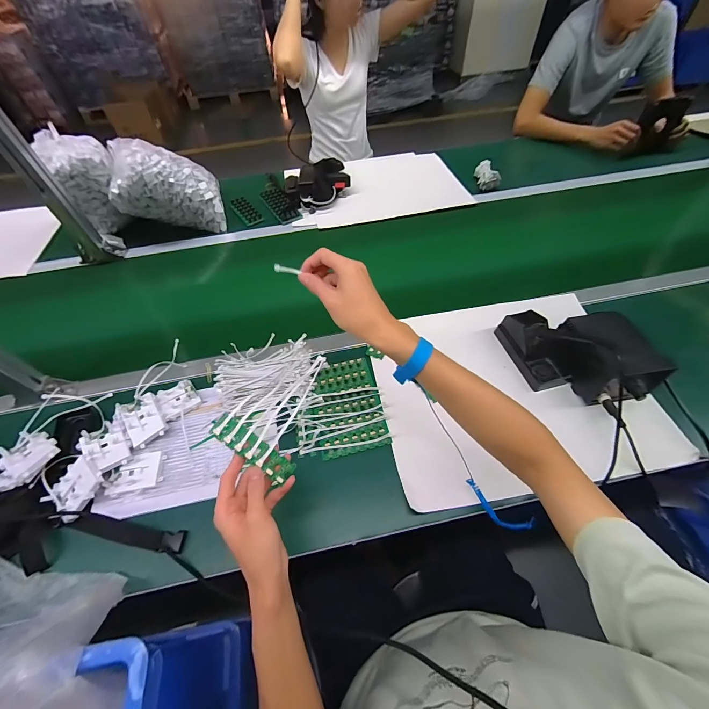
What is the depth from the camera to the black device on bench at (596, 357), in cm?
60.5
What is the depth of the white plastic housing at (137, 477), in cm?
54.3
